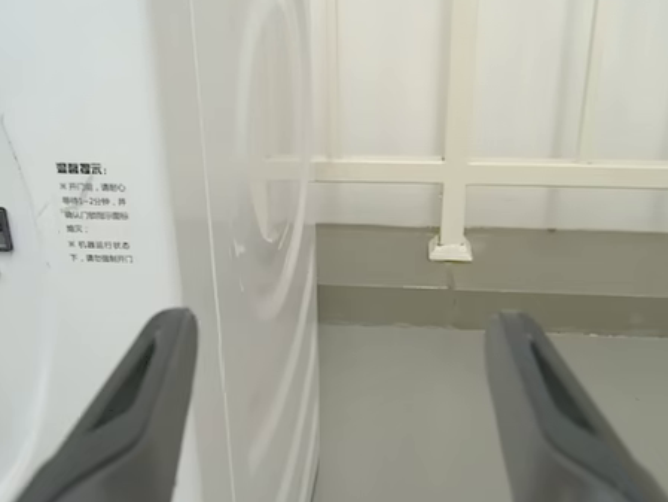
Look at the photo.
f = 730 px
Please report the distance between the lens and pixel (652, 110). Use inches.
Roughly 52.2 inches.

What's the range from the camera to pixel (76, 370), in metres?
Looks like 0.354 metres.

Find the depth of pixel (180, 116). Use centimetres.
I'd say 32.6 centimetres.

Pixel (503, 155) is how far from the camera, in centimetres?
It's 139.7 centimetres away.

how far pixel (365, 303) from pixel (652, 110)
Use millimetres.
Estimated: 624 millimetres.

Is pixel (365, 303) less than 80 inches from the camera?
Yes.

